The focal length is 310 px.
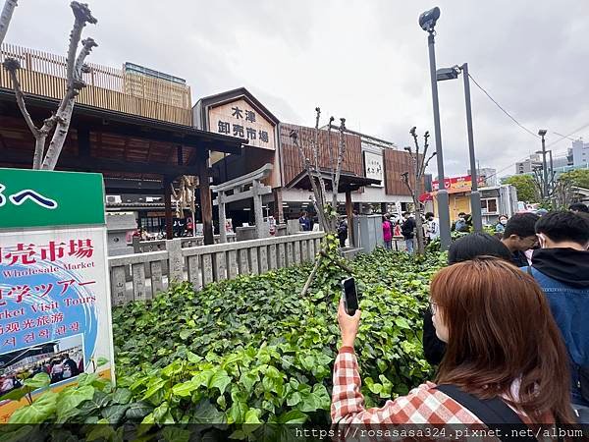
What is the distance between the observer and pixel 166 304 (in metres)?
4.31

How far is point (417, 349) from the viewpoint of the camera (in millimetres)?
2318

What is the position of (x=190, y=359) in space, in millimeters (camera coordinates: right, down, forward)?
(-579, 771, 1755)

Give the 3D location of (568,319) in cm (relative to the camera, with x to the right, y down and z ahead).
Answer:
(147, 53, 168)

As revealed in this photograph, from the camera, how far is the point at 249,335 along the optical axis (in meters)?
3.01

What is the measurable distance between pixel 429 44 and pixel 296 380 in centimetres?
694

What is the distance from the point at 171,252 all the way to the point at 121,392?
12.3 feet

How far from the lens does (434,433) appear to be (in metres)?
0.96

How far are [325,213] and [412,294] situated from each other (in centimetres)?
372

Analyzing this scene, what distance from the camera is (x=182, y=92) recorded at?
46.3 feet

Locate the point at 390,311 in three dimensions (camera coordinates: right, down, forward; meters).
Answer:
(0.83, 0.79, 2.73)

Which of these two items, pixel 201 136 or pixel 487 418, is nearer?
pixel 487 418

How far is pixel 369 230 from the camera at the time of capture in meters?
11.5

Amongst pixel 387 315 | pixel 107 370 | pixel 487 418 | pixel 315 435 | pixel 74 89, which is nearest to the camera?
pixel 487 418

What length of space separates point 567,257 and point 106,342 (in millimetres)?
2845

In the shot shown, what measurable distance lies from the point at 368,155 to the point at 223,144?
2009cm

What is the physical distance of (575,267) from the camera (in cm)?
176

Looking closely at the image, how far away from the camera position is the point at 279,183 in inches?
719

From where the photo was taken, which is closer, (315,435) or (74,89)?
(315,435)

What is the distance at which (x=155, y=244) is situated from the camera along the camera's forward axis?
9.67m

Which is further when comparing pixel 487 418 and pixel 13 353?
pixel 13 353

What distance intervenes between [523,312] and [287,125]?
760 inches

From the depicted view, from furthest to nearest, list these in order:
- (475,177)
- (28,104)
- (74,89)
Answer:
(475,177), (28,104), (74,89)
